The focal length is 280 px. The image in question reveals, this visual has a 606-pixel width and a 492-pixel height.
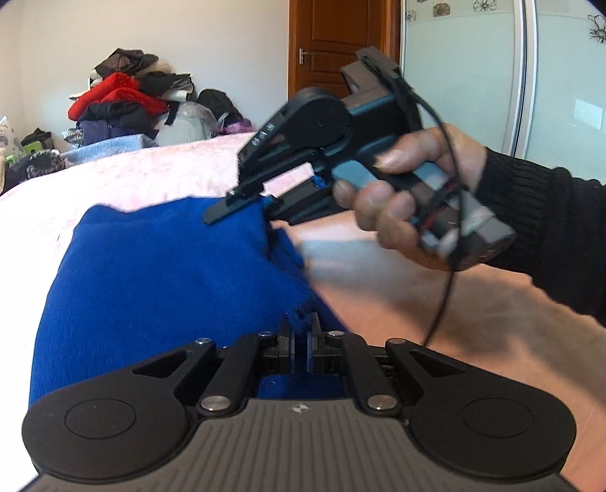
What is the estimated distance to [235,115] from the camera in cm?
195.4

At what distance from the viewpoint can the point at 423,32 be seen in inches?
36.09

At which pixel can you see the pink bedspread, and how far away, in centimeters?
[159,174], 46.9 centimeters

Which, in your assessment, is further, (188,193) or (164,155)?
(164,155)

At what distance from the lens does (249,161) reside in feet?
0.597

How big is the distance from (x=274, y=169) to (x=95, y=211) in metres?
0.238

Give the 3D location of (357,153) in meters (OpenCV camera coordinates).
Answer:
(0.039, -0.065, 0.178)

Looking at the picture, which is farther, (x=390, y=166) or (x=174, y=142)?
(x=174, y=142)

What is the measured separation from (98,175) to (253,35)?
2.094 meters

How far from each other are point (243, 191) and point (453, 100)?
1.100m

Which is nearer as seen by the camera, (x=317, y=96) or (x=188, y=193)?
(x=317, y=96)

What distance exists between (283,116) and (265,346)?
131 mm

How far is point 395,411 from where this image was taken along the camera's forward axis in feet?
0.181

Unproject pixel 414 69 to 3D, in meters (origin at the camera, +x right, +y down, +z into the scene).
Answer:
(0.558, -0.879, 1.081)

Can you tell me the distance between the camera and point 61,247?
10.57 inches

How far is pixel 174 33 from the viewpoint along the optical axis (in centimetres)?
162.5

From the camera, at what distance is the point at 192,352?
0.084 metres

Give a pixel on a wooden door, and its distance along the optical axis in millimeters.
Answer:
[341, 49], 2003 millimeters

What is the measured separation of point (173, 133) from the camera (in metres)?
1.653

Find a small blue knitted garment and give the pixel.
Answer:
[159, 273]
